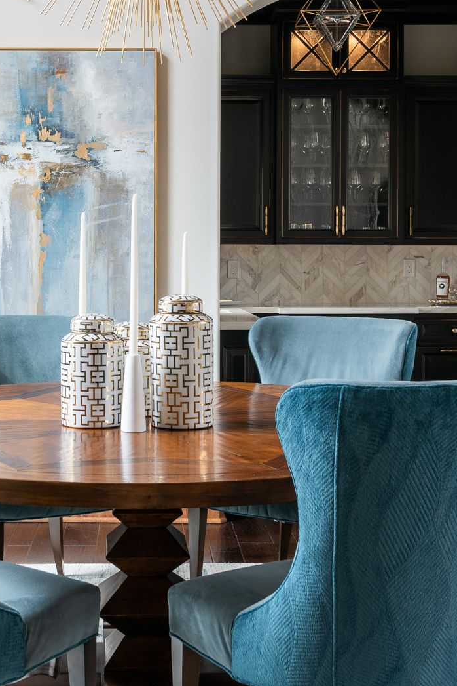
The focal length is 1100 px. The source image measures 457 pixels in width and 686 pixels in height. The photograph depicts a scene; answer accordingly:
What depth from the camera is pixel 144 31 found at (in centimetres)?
408

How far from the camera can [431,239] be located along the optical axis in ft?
20.9

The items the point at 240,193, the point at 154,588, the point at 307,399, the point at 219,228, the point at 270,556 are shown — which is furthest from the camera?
the point at 240,193

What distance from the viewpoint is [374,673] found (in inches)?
70.8

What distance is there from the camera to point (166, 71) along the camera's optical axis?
163 inches

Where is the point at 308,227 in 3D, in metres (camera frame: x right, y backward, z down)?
(0.45, -6.29, -0.67)

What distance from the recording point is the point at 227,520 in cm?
432

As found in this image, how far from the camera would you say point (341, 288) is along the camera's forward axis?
6.62 metres

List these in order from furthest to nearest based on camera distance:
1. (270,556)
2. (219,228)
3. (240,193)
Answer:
(240,193), (219,228), (270,556)

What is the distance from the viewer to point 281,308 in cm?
634

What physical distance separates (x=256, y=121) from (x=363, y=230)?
88 cm

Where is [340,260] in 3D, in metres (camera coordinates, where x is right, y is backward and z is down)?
(0.67, -6.62, -0.50)

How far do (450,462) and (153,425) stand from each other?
86cm

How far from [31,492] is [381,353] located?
1.51 m

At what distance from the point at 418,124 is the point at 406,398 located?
16.2ft

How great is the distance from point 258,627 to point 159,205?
2.53 m

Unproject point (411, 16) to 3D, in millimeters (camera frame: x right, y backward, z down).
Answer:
(1068, -6367, -1906)

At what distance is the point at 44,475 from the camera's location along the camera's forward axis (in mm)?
1919

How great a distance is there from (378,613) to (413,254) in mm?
5058

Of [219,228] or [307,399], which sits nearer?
[307,399]

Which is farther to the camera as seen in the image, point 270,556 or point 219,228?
point 219,228

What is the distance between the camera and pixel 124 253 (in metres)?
4.18

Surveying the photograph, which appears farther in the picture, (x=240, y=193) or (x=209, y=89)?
(x=240, y=193)
